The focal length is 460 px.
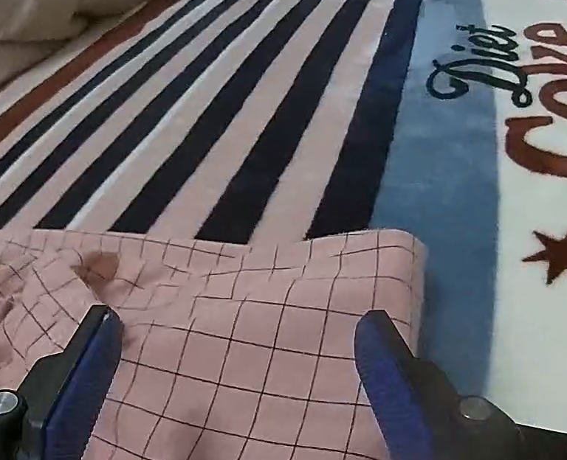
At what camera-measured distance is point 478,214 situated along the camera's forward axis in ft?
0.724

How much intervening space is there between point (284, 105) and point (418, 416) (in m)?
0.295

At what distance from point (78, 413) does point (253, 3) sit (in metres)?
0.606

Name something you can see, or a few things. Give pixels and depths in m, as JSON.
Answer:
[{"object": "pants", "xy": [244, 436], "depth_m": 0.133}]

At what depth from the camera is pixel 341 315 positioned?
163 millimetres

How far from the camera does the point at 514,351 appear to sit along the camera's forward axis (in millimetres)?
164

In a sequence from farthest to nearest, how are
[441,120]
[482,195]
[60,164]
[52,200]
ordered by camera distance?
[60,164] > [52,200] > [441,120] > [482,195]

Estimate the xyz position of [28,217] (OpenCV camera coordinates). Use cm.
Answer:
(-19.5, -0.7, 31.1)

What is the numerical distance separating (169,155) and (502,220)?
9.33 inches

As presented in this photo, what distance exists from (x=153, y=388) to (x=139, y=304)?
54mm

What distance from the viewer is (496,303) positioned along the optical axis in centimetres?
18.2

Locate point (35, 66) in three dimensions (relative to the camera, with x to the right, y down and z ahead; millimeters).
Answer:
(-384, -254, 602)

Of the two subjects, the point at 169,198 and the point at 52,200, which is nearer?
the point at 169,198

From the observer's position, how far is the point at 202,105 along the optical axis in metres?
0.377

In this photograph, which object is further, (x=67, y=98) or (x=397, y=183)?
(x=67, y=98)

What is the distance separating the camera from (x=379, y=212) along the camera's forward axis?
0.784ft

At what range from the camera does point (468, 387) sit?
0.526ft

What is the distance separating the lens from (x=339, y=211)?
247 millimetres
